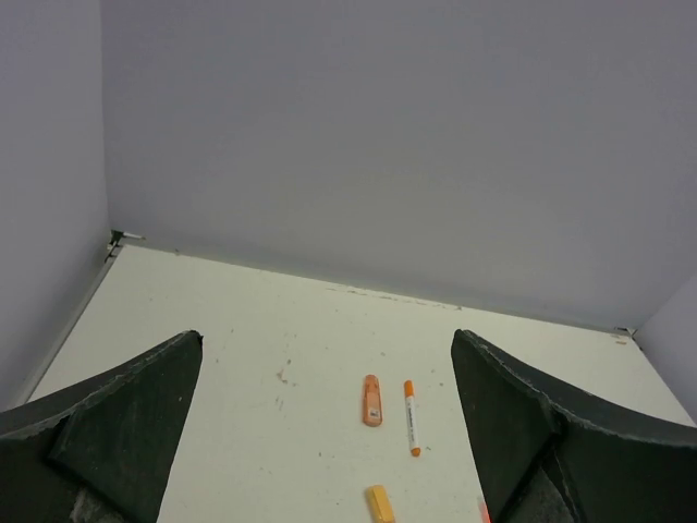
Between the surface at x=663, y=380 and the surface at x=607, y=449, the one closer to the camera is the surface at x=607, y=449.
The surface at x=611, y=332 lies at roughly 995 millimeters from the camera.
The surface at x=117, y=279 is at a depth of 684 millimeters.
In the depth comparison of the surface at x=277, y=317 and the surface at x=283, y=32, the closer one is the surface at x=283, y=32.
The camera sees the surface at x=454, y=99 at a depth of 662 millimeters.
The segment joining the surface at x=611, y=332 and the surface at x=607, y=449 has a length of 1100 millimeters.
